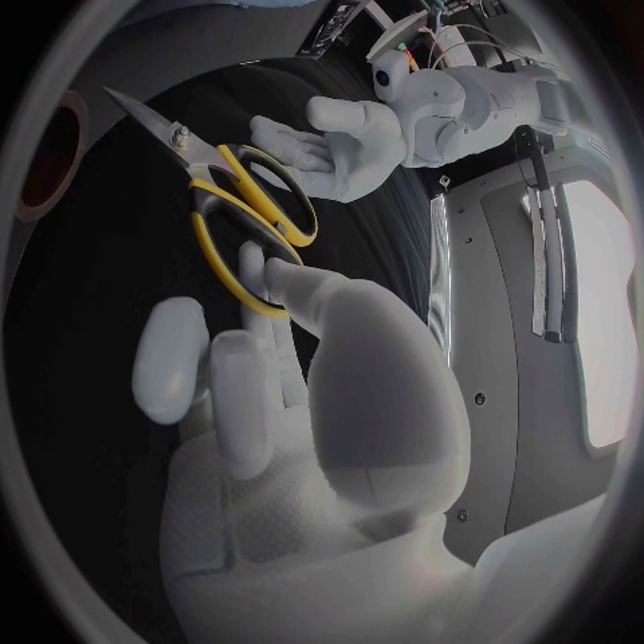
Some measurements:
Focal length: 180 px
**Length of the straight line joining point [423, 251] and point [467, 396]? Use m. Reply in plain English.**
Point [423, 251] and point [467, 396] are 1.25 metres apart.

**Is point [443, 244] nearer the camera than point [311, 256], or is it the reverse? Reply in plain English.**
Of point [443, 244] and point [311, 256], nearest the camera position is point [311, 256].

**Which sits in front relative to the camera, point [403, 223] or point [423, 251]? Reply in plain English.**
Comparing point [403, 223] and point [423, 251], the smaller distance from the camera belongs to point [403, 223].

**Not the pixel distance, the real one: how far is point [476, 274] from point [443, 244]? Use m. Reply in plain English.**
Point [476, 274] and point [443, 244] sit about 0.62 metres from each other.

